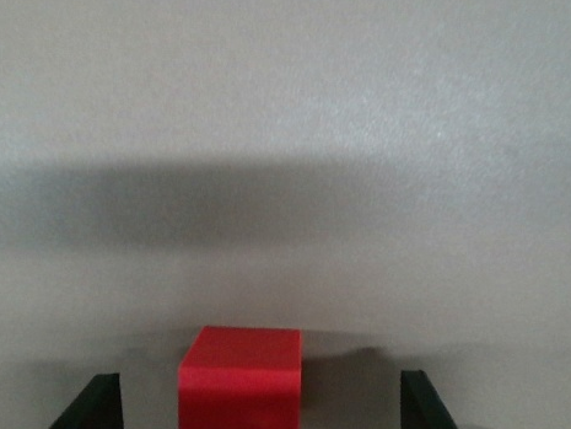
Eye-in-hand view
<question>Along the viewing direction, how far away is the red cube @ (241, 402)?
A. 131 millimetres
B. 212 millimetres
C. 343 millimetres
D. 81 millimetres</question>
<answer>A.</answer>
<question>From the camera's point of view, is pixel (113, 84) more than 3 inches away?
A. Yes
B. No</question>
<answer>A.</answer>
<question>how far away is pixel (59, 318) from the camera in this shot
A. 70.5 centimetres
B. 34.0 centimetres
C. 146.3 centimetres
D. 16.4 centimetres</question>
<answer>D.</answer>
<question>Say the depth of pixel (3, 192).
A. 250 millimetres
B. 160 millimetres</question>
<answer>B.</answer>
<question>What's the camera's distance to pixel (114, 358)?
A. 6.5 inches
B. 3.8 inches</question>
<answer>A.</answer>
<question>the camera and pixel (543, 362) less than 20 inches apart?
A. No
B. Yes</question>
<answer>B.</answer>
